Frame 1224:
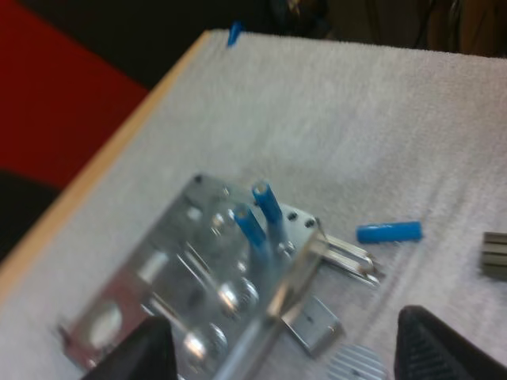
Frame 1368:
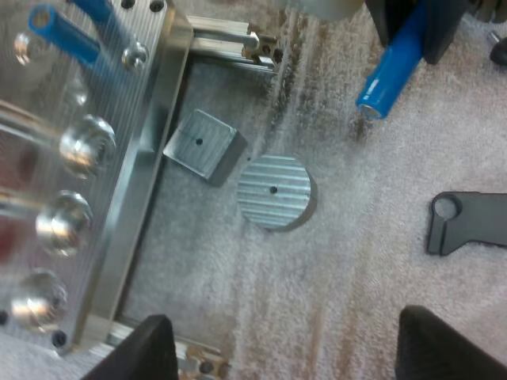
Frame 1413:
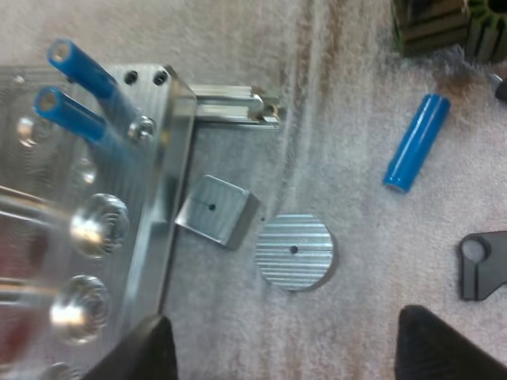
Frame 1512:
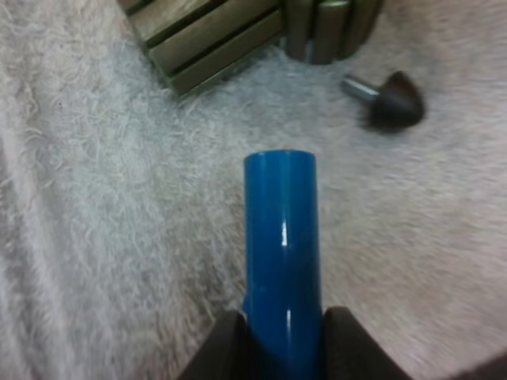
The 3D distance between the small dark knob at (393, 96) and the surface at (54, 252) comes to 12.6 centimetres.
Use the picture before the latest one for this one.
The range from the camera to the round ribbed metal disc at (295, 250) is 29.8 centimetres.
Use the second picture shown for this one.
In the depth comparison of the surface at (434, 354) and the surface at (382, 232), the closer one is the surface at (434, 354).
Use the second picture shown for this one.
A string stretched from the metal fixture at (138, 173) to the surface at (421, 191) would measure 18.5 centimetres.
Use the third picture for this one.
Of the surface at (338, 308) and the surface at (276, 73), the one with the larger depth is the surface at (276, 73).
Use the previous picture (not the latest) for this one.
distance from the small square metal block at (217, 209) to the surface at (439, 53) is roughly 18.4 centimetres
